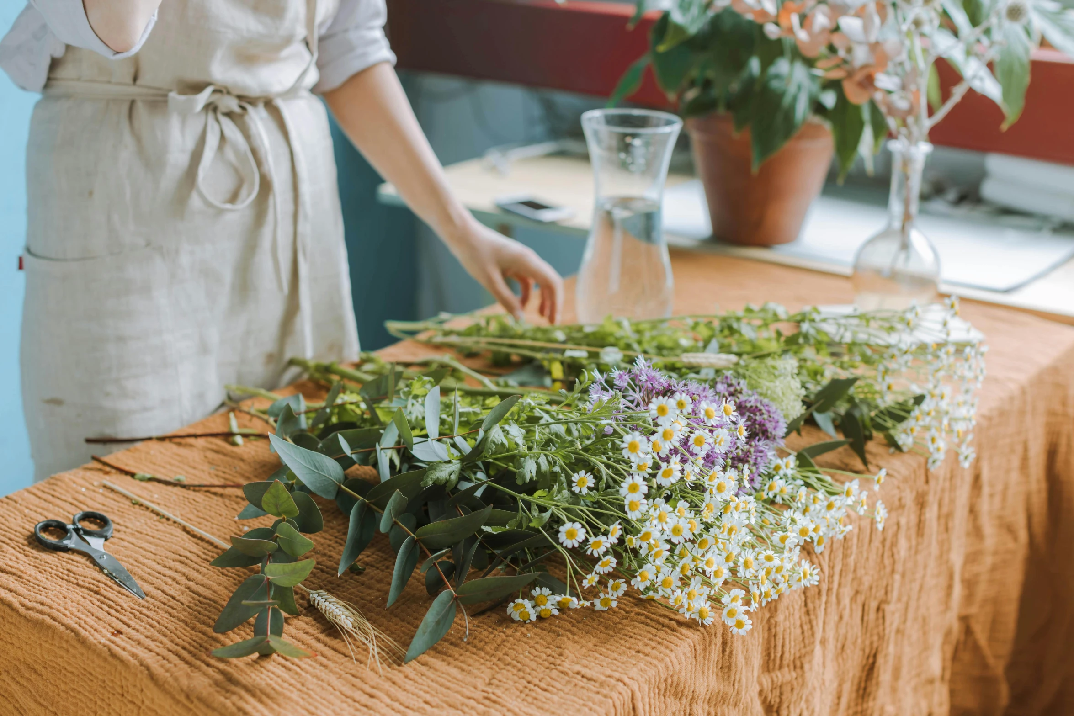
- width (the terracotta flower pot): 0.21m
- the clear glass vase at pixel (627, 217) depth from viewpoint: 1.67m
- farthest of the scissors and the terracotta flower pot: The terracotta flower pot
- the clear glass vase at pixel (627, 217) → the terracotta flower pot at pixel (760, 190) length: 0.58m
